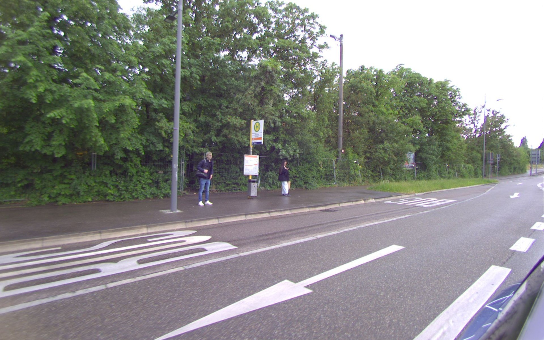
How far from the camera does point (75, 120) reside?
8.20m

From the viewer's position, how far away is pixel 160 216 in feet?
25.9

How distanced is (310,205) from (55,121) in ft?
29.2

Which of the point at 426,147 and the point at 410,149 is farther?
the point at 426,147

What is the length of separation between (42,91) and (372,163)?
2280cm

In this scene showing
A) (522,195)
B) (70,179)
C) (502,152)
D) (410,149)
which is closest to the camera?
(70,179)

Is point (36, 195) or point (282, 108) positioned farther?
point (282, 108)

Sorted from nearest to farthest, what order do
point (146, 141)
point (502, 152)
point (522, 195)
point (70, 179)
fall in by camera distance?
1. point (70, 179)
2. point (146, 141)
3. point (522, 195)
4. point (502, 152)

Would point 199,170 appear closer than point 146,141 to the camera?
Yes

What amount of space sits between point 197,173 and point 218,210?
5.93 feet

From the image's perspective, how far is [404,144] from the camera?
2579 centimetres

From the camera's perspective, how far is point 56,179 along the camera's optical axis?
32.7 feet

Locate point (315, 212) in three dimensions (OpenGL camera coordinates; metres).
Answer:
(1.65, -1.56, -9.87)

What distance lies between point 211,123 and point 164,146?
107 inches

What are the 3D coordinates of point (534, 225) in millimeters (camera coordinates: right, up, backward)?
(7142, -1520, -7546)

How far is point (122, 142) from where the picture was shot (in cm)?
933

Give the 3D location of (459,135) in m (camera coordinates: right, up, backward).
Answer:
(26.79, 4.21, -39.32)

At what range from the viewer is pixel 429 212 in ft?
33.9

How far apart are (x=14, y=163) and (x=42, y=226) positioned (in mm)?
7243

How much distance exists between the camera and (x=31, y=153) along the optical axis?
9.22 m

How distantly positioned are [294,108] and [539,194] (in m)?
15.7

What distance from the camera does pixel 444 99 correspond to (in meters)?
32.5

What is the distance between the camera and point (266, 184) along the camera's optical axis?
16.3m
